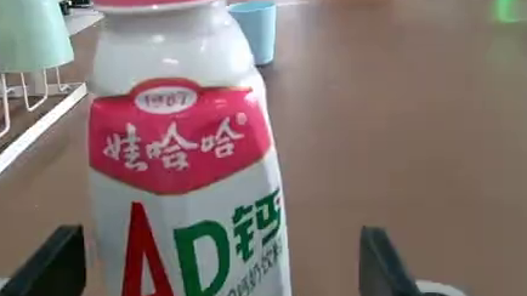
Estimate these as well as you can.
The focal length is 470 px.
Prompt: What's the planar correction from the current tool axis to the white AD milk bottle? Roughly is fine.
Response: Left: 1 centimetre; up: 3 centimetres.

Prompt: I want to know how far the white AD milk bottle is from the camera. Roughly is fine.
Response: 11 centimetres.

